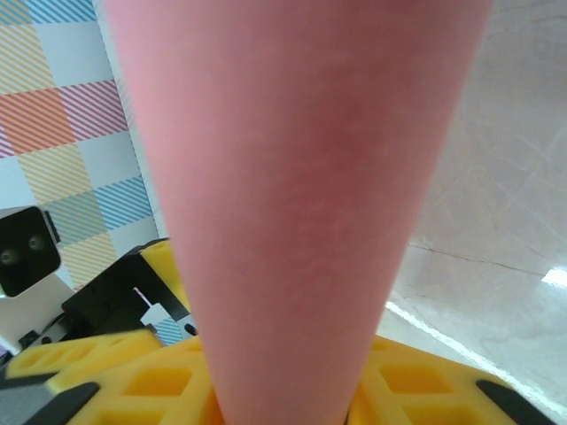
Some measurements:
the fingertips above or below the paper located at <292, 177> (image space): Below.
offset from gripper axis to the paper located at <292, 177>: 0mm to the right, 58mm up.
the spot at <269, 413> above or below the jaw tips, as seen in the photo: Below.
